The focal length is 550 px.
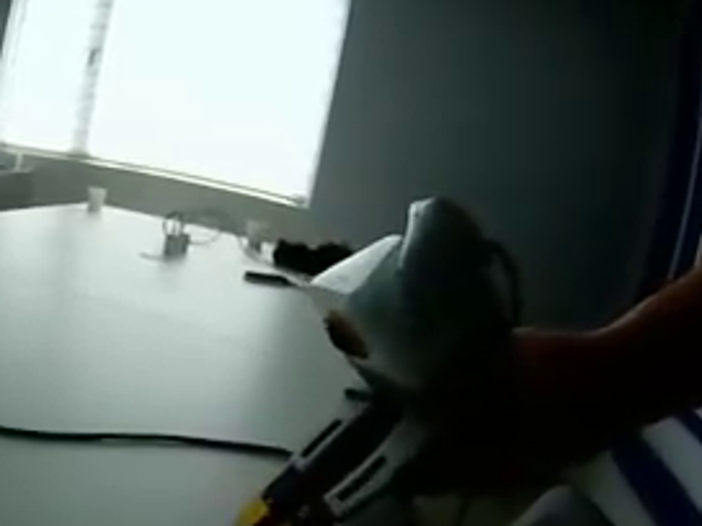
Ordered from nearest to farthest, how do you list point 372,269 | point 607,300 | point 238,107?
1. point 372,269
2. point 607,300
3. point 238,107

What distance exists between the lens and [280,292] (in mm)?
1281

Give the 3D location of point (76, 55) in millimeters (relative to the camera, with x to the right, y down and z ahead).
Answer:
(-1374, -1206, 2574)

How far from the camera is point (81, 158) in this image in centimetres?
258.6

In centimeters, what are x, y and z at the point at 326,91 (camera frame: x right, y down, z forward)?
(-7.2, -79.7, 247.8)

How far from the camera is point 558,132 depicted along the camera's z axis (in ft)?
7.379

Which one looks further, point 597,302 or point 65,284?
point 597,302

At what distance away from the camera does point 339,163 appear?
7.928 feet

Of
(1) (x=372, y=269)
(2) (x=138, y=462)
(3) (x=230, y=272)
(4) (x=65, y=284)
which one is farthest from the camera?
(3) (x=230, y=272)

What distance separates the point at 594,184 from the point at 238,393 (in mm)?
2089

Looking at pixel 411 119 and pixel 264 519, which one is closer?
pixel 264 519

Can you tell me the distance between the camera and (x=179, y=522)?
1.233 feet

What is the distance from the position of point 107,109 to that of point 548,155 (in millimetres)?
2146

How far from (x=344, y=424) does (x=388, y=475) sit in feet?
0.166

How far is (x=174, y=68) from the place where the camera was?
2.536 meters

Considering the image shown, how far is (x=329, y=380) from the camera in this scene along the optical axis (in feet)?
2.646

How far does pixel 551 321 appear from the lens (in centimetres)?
232.8

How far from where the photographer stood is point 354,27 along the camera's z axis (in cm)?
233.5

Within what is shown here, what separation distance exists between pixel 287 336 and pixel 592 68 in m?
2.043

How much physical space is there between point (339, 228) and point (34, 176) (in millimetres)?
1662

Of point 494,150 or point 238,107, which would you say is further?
point 238,107

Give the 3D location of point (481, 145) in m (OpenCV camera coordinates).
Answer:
(0.584, -0.513, 2.306)

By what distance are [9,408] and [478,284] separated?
1.506 feet
